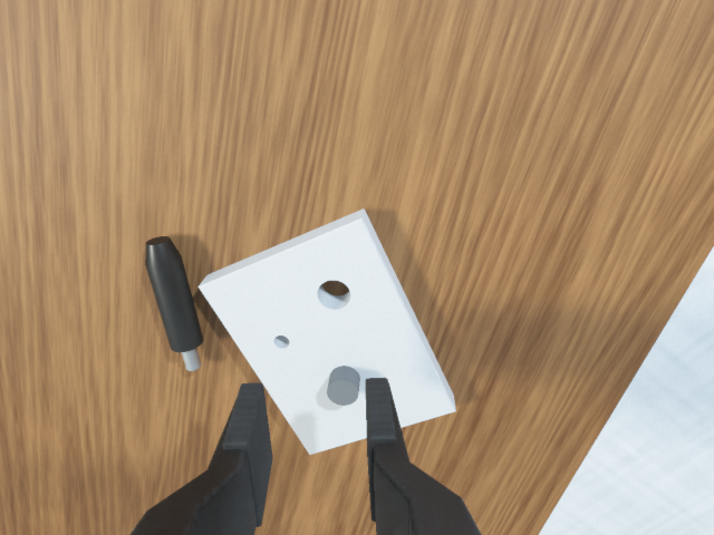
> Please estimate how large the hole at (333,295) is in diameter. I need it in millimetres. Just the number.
11
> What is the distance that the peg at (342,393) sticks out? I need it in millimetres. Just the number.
8
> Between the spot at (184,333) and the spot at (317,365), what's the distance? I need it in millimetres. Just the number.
47
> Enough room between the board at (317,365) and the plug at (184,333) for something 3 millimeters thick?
yes
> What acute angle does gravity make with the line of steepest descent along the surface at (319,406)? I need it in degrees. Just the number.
90
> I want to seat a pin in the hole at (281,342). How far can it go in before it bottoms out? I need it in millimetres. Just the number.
4
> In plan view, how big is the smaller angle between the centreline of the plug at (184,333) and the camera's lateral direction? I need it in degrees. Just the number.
85
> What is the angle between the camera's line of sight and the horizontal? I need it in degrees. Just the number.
64
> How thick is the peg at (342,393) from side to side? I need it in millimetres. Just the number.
11
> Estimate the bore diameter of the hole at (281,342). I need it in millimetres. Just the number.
5
